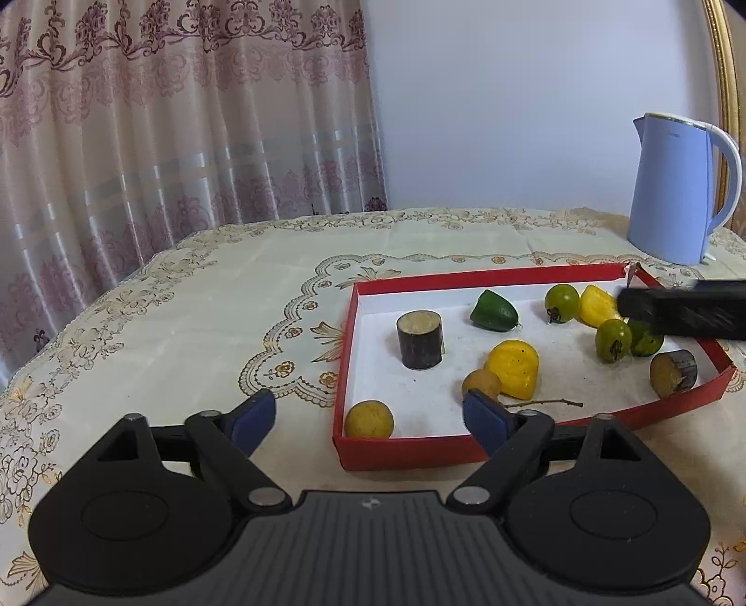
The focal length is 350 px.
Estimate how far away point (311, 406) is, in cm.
24.4
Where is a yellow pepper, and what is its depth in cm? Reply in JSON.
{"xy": [514, 361], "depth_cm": 22.6}
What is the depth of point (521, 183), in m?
1.130
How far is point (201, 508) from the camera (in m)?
0.052
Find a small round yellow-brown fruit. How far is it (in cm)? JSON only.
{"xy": [369, 419], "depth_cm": 19.5}
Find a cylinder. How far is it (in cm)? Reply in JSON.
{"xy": [418, 329], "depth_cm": 25.2}
